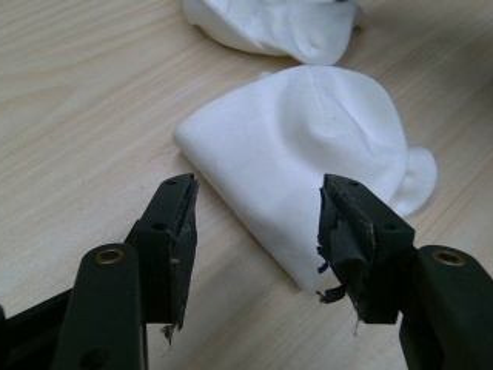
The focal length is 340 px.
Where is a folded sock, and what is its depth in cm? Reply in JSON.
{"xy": [305, 145], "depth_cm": 13.7}
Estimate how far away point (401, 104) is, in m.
0.177
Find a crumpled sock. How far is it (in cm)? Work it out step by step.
Location: (275, 26)
Edge pixels: (205, 33), (350, 33)
Size in pixels = 350 - 205 = 145 px
Real size ≈ 8.1 cm
Distance = focal length · real size / size in pixels = 340 · 8.1 / 145 = 19.0 cm
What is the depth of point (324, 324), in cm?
12.1
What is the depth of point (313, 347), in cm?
11.7
